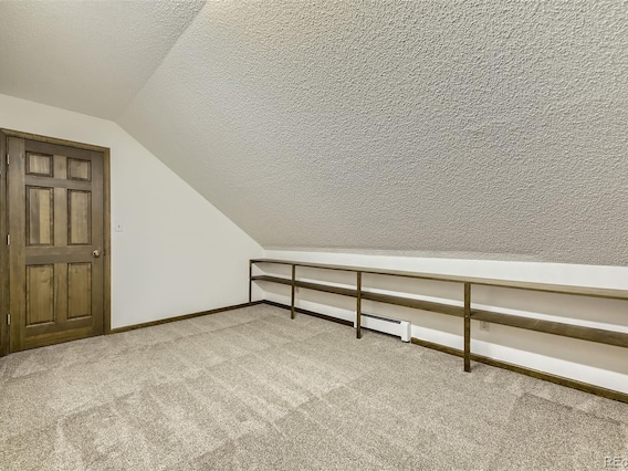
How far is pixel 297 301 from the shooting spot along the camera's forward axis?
4499 millimetres

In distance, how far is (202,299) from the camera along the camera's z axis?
4.24 m

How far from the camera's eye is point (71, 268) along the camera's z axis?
3.27m

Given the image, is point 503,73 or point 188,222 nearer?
point 503,73

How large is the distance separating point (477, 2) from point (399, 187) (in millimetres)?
1241

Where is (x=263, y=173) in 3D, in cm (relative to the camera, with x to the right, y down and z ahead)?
(-48, -59, 302)

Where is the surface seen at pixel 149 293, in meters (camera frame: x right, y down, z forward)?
(-1.92, 0.68, 3.76)

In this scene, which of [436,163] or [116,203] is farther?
[116,203]

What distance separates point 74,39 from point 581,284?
3.80 metres

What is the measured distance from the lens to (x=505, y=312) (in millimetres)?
2592

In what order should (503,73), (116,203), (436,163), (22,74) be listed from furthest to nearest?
(116,203) → (22,74) → (436,163) → (503,73)

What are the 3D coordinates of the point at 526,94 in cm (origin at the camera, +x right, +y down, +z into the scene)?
(98, -65, 143)

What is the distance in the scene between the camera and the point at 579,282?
224cm

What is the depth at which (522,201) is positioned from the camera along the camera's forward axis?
1973 millimetres

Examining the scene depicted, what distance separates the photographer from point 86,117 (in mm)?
3335

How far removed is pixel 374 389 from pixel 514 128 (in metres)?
1.84

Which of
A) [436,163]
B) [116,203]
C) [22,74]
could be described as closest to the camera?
[436,163]

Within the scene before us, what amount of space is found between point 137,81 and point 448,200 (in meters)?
2.63

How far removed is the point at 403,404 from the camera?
202cm

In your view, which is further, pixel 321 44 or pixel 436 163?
pixel 436 163

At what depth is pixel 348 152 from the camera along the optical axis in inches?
88.8

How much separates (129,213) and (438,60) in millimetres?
3434

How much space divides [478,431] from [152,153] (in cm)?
400
